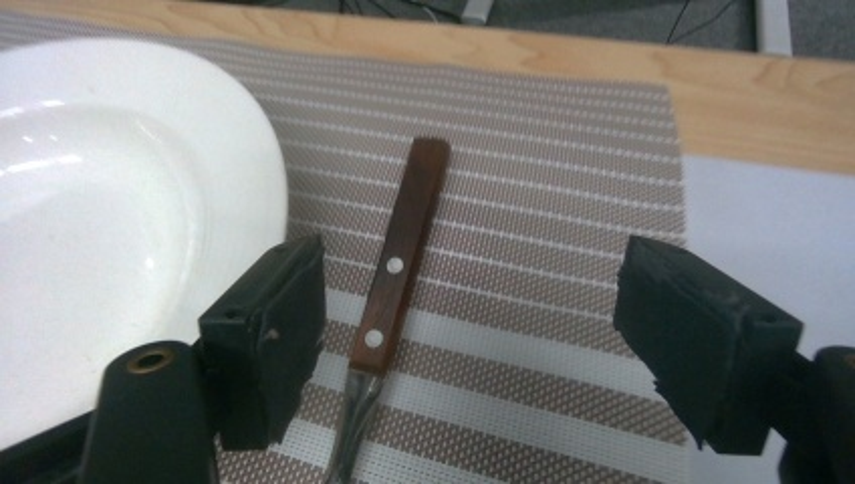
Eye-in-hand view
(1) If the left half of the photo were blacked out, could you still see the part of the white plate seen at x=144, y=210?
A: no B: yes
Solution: A
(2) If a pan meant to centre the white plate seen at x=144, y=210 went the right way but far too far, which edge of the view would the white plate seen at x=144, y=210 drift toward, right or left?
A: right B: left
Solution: A
